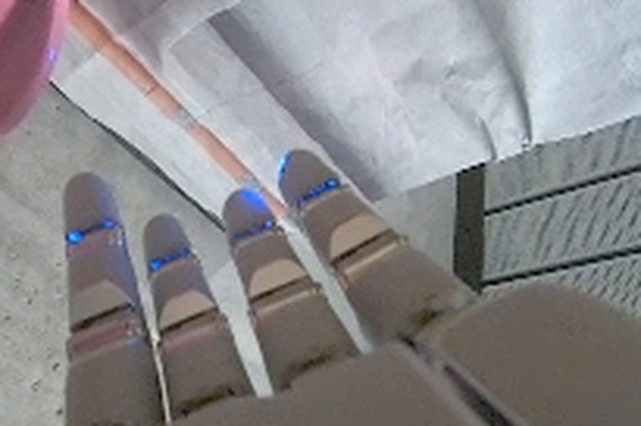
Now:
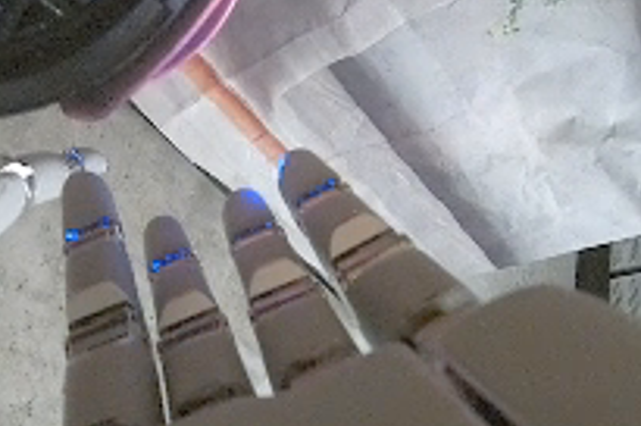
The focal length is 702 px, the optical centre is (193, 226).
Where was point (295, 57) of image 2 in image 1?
[178, 12]
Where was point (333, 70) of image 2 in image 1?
[212, 23]
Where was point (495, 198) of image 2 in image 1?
[362, 136]
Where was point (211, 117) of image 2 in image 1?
[105, 73]
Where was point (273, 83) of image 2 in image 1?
[160, 37]
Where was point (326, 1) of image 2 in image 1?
out of view
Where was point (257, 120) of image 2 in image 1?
[149, 74]
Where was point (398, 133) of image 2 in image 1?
[274, 80]
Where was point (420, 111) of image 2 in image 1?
[291, 58]
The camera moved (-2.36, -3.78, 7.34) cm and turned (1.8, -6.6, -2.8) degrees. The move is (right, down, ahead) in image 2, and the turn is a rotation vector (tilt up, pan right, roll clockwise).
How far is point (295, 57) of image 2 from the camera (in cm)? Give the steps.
In image 1: (178, 12)
Lens distortion: small, but non-square pixels can throw off triangulation
Depth ≈ 79.0 cm
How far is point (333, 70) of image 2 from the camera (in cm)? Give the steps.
In image 1: (212, 23)
Lens distortion: small, but non-square pixels can throw off triangulation
Depth ≈ 78.6 cm
